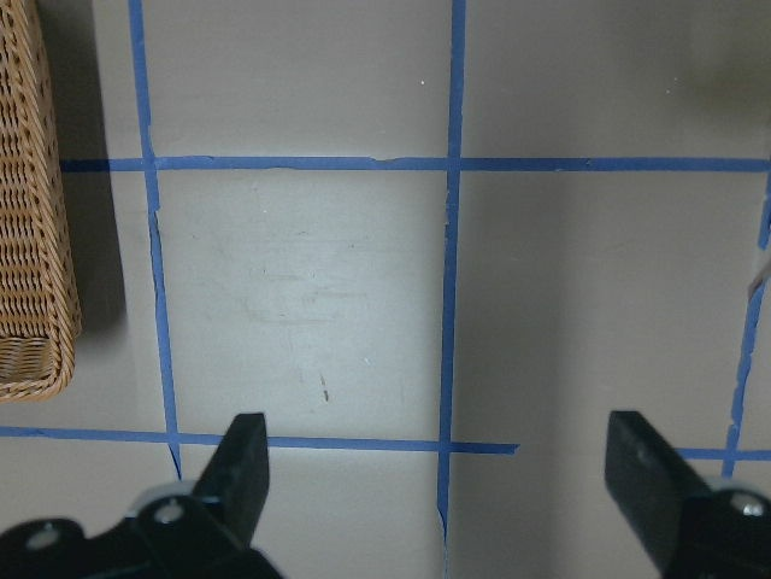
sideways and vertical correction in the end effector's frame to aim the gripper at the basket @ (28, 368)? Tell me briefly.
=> Move 29.6 cm left and 7.7 cm down.
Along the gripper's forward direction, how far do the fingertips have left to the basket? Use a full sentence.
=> Along the gripper's pointing direction, the basket lies ahead of the fingertips by 25.0 cm.
